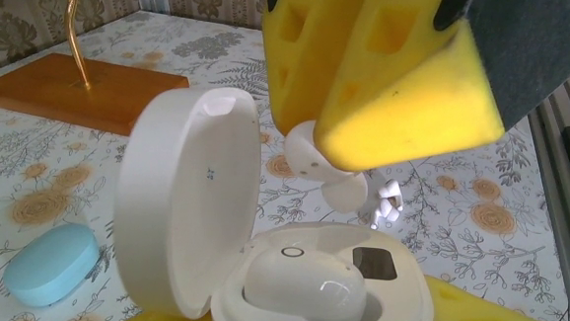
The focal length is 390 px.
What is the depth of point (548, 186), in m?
0.39
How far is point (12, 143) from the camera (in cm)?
39.6
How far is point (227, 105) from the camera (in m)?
0.07
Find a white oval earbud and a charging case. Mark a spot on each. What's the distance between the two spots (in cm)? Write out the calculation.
White oval earbud: at (314, 285), depth ≈ 6.1 cm
Charging case: at (187, 192), depth ≈ 5.8 cm
Difference across the image ≈ 2.4 cm
Depth difference = 6.1 − 5.8 = 0.3 cm
Total distance = √(difference across the image² + depth difference²) = √(2.4² + 0.3²) = 2.4 cm
